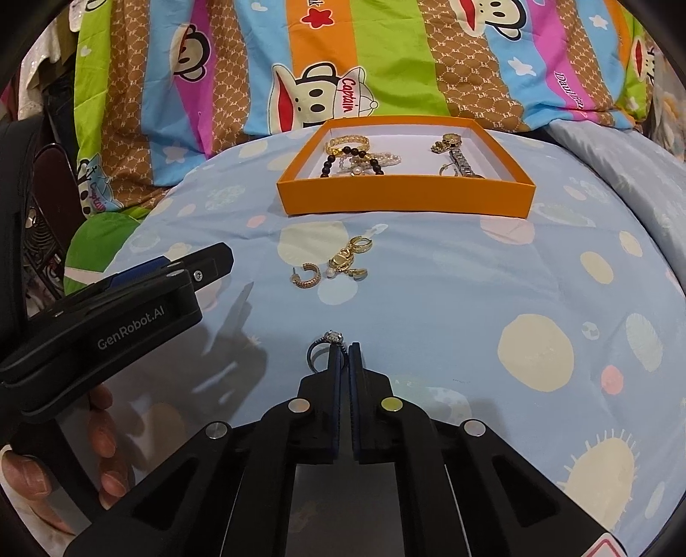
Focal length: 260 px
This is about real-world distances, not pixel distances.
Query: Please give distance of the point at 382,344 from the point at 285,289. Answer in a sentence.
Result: The 3D distance between the point at 382,344 and the point at 285,289 comes to 7.3 cm.
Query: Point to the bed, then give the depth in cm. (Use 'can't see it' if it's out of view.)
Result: 471,279, 14.9 cm
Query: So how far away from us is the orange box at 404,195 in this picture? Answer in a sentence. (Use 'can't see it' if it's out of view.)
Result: Relative to the camera, the orange box at 404,195 sits at a depth of 18.8 cm.
